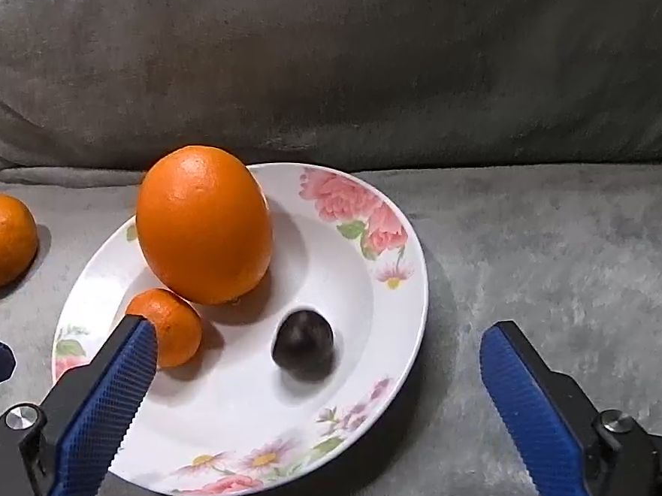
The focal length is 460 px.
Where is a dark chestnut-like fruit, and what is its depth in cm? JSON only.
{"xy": [303, 340], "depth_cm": 17.8}
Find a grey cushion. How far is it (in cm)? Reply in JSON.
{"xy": [373, 4], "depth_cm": 21.4}
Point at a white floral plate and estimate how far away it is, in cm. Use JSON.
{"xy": [237, 424], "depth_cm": 17.1}
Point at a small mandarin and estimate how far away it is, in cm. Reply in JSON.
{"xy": [170, 327], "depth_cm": 18.7}
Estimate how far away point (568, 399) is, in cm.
7.8
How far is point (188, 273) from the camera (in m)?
0.198
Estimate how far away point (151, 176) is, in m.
0.209
